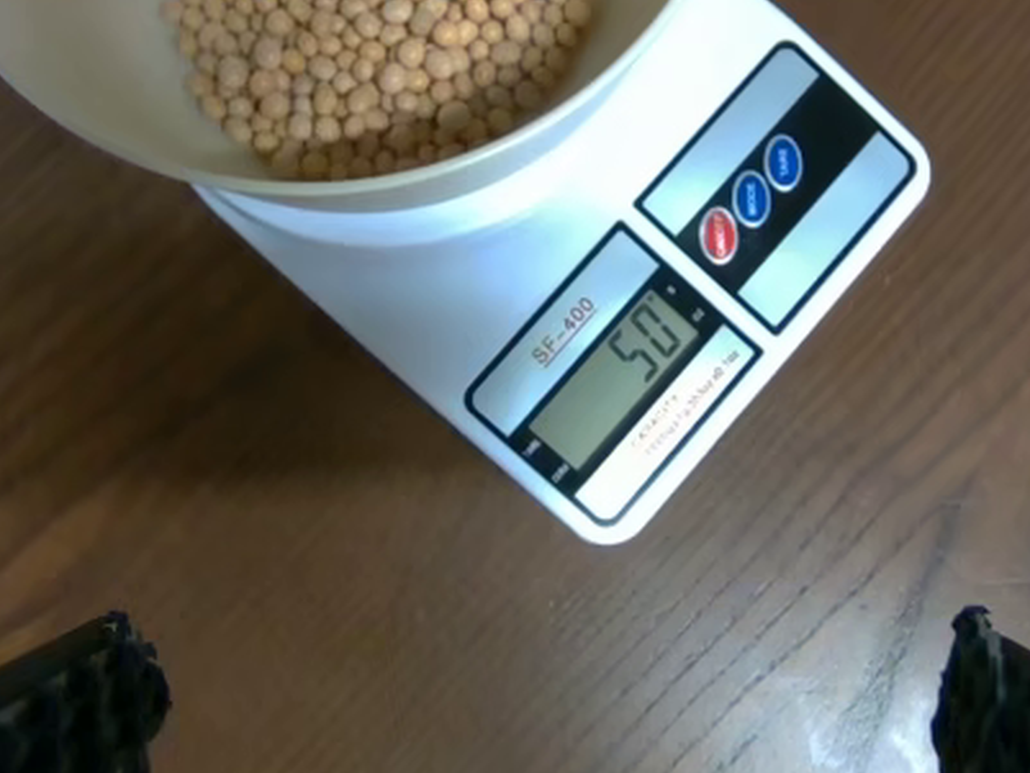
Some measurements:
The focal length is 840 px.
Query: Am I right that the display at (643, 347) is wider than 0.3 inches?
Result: yes
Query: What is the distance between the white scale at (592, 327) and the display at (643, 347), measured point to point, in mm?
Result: 16 millimetres
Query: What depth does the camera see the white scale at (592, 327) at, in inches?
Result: 9.3 inches
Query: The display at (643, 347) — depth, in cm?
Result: 23.8 centimetres
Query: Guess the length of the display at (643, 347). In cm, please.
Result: 5.2 centimetres
